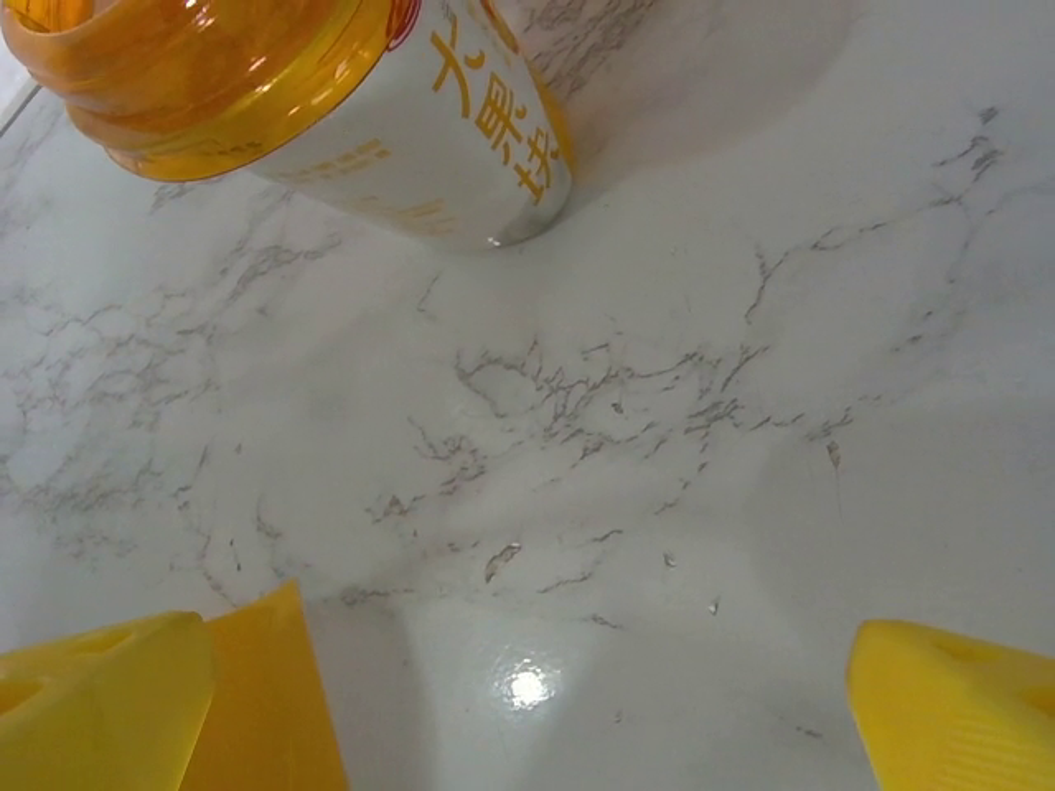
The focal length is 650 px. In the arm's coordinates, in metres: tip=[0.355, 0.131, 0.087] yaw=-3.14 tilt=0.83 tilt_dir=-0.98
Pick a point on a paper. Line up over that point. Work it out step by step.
Paper: at (281, 692)
Where the gripper would land: (693, 613)
Gap right in the image: about -0.146 m
Gap up in the image: about -0.034 m
Image right, in the arm's axes = (cos(yaw), sin(yaw)) = (cos(-3.14), sin(-3.14)) = (-1.000, -0.002)
Image up, in the arm's axes = (-sin(yaw), cos(yaw)) = (0.002, -1.000)
Move = gap right * image right + gap up * image up = -0.146 * (-1.000, -0.002) + (-0.034) * (0.002, -1.000) = (0.146, 0.034) m
Target = tip + move = (0.355, 0.131) + (0.146, 0.034) = (0.501, 0.165) m
Length of the move = sqrt(0.146^2 + 0.034^2) = 0.150 m
Lined up already (within 0.02 m)? 0.150 >= 0.02, so no
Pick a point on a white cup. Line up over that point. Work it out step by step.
White cup: at (412, 149)
Where the gripper would land: (693, 613)
Gap right in the image: about -0.035 m
Gap up in the image: about 0.097 m
Image right, in the arm's axes = (cos(yaw), sin(yaw)) = (cos(-3.14), sin(-3.14)) = (-1.000, -0.002)
Image up, in the arm's axes = (-sin(yaw), cos(yaw)) = (0.002, -1.000)
Move = gap right * image right + gap up * image up = -0.035 * (-1.000, -0.002) + 0.097 * (0.002, -1.000) = (0.035, -0.097) m
Target = tip + move = (0.355, 0.131) + (0.035, -0.097) = (0.390, 0.034) m
Length of the move = sqrt(0.035^2 + (-0.097)^2) = 0.103 m
Lined up already (within 0.02 m)? 0.103 >= 0.02, so no
